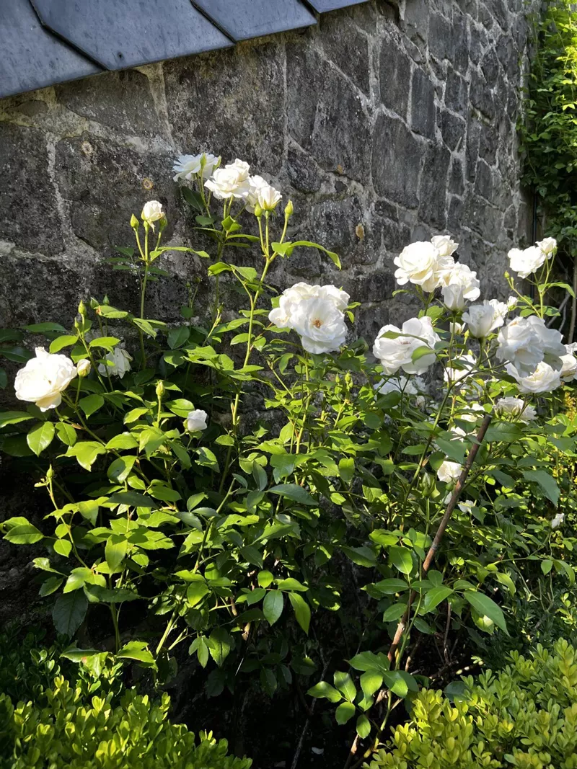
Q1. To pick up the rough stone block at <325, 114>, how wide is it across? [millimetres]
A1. Roughly 139 millimetres.

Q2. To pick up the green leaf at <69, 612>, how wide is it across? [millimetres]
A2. Roughly 35 millimetres.

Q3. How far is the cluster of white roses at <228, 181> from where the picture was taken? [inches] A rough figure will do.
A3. That's 47 inches.

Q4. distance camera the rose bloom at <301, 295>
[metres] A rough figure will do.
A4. I'd say 1.10 metres.

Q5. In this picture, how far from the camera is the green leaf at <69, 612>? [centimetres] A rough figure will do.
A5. Roughly 101 centimetres.

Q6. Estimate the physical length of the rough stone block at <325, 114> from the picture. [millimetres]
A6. It comes to about 271 millimetres.

